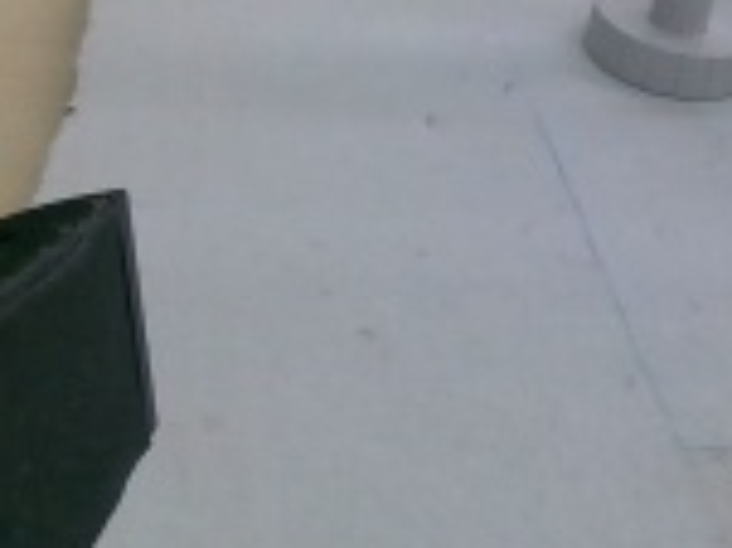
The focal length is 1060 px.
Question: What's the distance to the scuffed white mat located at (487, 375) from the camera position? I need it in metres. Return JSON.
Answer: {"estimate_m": 0.231}

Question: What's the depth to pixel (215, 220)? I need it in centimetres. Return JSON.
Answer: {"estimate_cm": 26.5}

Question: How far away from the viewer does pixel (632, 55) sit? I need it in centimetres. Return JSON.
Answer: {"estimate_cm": 32.7}

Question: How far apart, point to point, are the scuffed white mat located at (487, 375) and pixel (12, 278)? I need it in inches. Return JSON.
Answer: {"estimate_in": 6.5}

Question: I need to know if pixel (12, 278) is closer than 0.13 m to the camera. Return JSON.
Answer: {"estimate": true}

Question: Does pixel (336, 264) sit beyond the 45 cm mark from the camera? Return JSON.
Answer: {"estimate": false}

